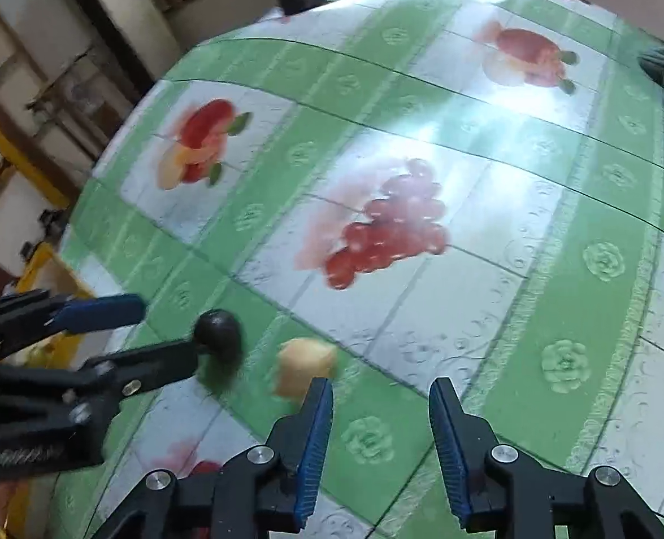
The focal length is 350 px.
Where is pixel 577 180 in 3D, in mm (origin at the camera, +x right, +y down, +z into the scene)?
(137, -55, 158)

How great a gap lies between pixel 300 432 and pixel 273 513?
2.8 centimetres

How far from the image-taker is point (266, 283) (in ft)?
0.635

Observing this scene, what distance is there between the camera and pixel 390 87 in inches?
9.36

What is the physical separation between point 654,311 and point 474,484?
0.129 metres

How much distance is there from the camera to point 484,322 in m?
0.139

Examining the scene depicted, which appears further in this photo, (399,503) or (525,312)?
(525,312)

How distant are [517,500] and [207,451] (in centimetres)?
15.3

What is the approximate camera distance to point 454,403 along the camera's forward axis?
0.095m

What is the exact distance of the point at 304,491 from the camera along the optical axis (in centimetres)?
7.0

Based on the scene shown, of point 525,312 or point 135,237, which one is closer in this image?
point 525,312

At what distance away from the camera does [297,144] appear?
0.244 meters

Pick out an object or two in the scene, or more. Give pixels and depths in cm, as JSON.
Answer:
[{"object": "plum", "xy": [218, 332], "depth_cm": 16.5}]

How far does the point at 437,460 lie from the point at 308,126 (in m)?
0.230

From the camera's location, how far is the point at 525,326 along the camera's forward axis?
13.1cm

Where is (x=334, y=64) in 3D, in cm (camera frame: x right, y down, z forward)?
(-0.2, -16.9, 25.2)

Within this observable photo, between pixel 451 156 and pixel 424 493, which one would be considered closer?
pixel 424 493

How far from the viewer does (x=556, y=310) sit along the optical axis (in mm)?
129
